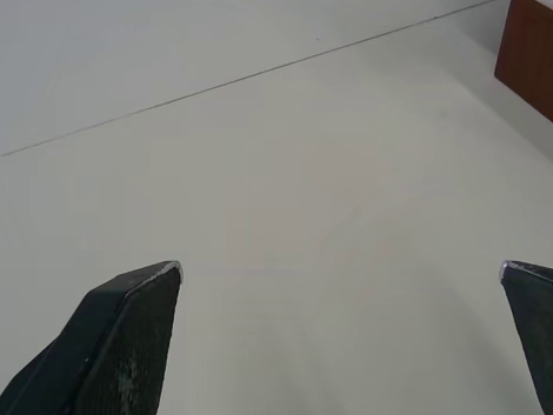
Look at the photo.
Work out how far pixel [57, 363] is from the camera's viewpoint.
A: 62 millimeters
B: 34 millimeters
A
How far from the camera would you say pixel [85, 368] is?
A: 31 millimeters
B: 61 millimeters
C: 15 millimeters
B
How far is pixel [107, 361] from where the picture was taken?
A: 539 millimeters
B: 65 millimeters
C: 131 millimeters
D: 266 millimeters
B
